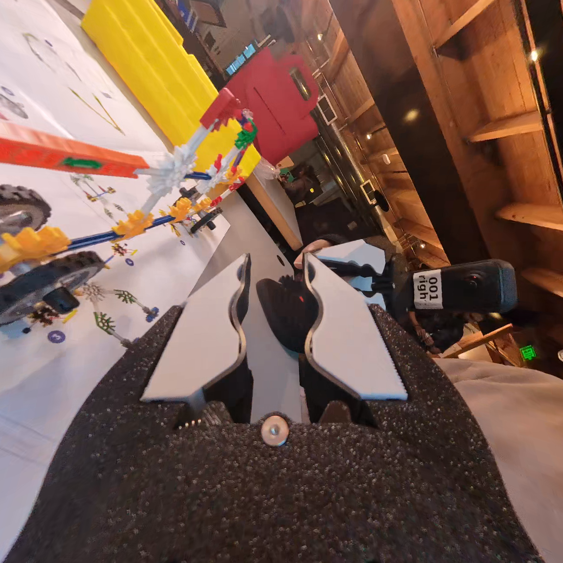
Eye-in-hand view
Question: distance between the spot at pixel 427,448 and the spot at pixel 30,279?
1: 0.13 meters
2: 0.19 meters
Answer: 1: 0.13 meters

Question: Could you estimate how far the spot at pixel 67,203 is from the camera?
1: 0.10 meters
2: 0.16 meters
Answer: 2: 0.16 meters

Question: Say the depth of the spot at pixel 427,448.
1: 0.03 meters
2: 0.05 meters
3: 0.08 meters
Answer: 2: 0.05 meters

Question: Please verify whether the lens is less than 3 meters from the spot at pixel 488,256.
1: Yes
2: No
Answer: 2: No

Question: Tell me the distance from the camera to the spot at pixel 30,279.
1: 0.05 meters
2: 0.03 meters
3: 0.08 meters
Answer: 3: 0.08 meters

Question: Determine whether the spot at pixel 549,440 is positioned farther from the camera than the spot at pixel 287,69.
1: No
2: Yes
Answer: 1: No

